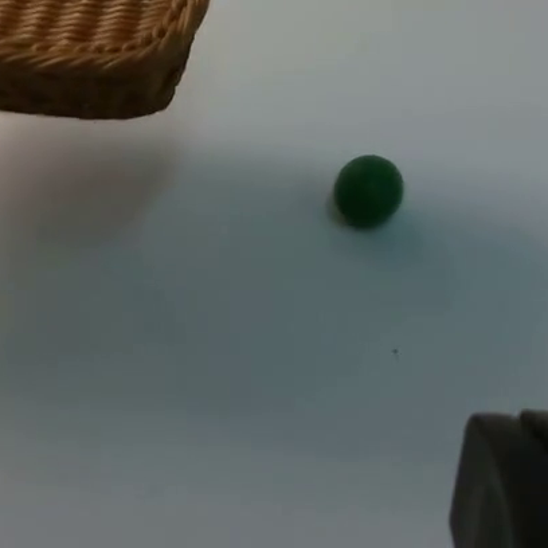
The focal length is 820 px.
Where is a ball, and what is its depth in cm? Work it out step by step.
Position in the image: (368, 191)
Endpoints: (368, 155), (368, 230)
Size in the image = 230 - 155 = 75 px
True size ≈ 4.7 cm
Depth = focal length × true size / size in the image = 820 × 4.7 / 75 = 51.4 cm
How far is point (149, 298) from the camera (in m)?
0.485
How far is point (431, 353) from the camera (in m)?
0.458
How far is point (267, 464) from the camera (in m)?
0.414
